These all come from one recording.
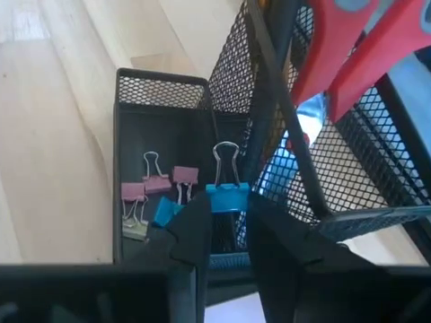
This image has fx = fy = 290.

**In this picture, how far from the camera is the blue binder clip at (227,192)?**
approx. 110 mm

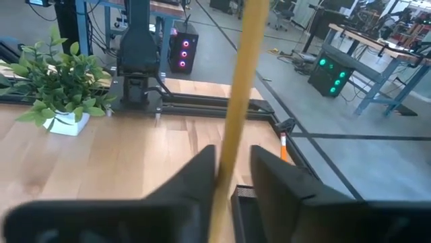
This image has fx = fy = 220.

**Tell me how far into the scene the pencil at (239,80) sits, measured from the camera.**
approx. 74 mm

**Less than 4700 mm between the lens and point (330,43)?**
yes

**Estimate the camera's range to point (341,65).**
approx. 3047 mm

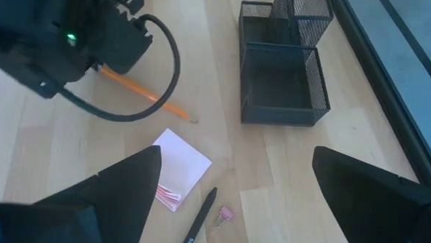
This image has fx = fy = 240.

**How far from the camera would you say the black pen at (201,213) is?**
approx. 275 mm

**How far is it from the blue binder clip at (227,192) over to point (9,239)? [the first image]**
approx. 113 mm

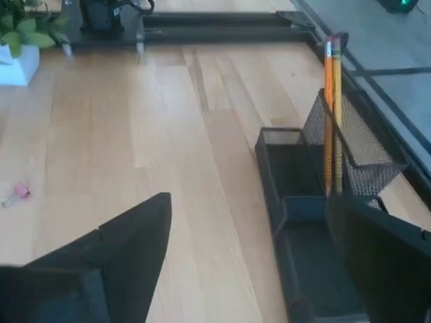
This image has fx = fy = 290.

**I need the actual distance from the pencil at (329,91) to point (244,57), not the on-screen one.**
approx. 244 mm

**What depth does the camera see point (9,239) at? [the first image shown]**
approx. 137 mm

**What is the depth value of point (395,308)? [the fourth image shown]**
approx. 69 mm

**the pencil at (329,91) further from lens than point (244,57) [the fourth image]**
no

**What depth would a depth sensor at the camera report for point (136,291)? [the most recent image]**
approx. 76 mm

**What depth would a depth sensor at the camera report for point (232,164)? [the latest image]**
approx. 354 mm

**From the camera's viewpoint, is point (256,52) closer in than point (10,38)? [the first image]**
yes

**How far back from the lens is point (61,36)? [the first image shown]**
approx. 201 mm

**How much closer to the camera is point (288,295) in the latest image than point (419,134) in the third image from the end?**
2694 mm

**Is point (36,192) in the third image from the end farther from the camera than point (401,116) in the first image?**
yes

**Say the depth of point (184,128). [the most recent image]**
approx. 383 mm

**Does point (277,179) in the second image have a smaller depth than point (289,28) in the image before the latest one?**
yes

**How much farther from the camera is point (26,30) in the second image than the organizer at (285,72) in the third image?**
2029 mm

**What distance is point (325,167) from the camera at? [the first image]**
approx. 236 mm

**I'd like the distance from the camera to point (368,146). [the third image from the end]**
approx. 2459 mm

